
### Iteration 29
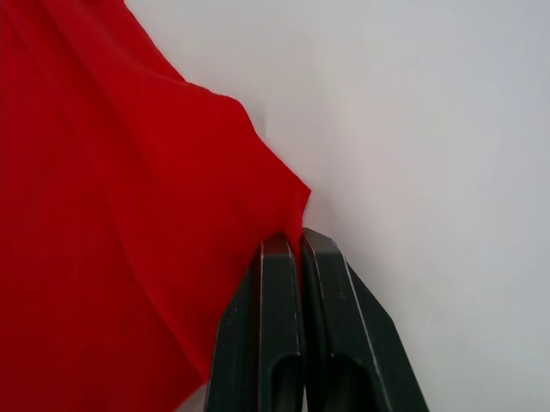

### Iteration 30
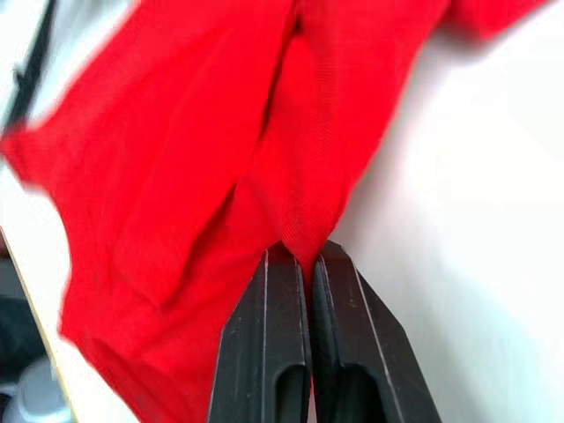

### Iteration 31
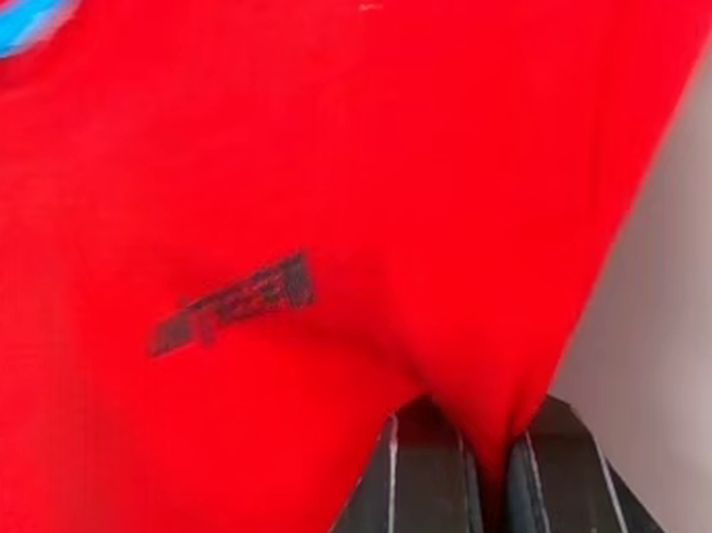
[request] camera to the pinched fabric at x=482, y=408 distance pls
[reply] Roughly 7.6 cm.
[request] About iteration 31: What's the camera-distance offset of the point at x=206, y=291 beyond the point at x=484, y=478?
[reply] Close to 5.8 cm.
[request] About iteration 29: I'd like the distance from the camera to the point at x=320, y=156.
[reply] Looks like 11.3 cm.
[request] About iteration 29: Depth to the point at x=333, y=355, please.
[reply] That's 5.6 cm.
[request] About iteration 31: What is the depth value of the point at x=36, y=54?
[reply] 20.2 cm or so.
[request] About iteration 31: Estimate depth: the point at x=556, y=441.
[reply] That's 7.1 cm.
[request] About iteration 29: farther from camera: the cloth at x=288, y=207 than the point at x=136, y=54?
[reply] No
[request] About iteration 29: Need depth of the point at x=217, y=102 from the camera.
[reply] That's 11.6 cm.
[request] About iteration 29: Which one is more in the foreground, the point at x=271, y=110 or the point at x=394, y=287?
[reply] I'd say the point at x=394, y=287.
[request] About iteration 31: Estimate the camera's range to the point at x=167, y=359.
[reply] Roughly 13.7 cm.
